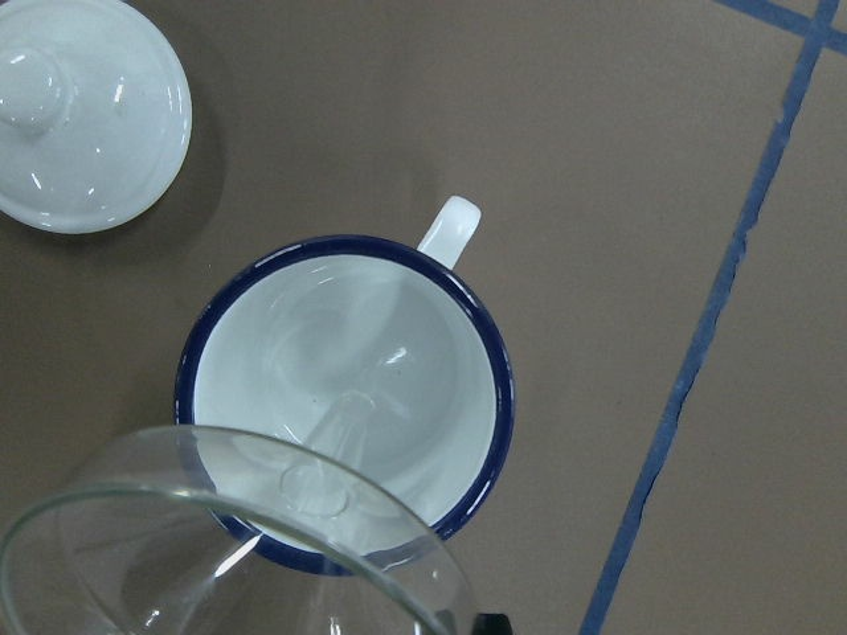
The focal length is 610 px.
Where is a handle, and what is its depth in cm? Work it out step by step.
Position in the image: (450, 224)
Opposite edges: (434, 220), (469, 240)
Apparent span = √((469 − 434)² + (240 − 220)²) = 40 px
Actual span ≈ 1.5 cm
Depth = focal length × actual span / apparent span = 610 × 1.5 / 40 = 22.9 cm
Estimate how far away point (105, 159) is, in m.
0.273
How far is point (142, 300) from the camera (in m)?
0.295
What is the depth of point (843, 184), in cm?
30.1
